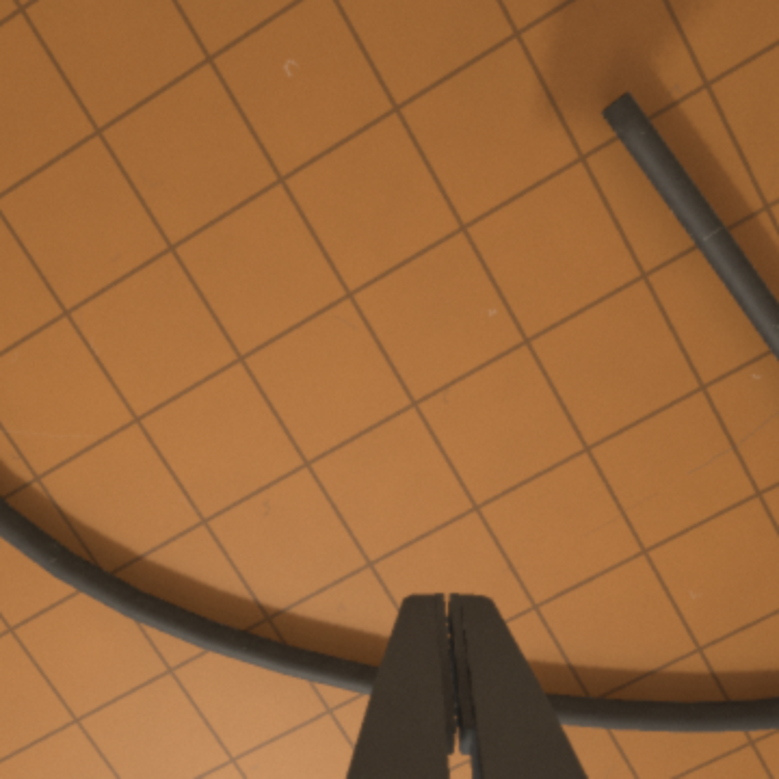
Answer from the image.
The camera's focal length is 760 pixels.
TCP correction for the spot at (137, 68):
5.8 cm left, 6.5 cm up
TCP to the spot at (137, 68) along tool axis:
7.7 cm
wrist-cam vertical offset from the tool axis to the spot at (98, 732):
7.5 cm down
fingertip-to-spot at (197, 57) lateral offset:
4.6 cm left
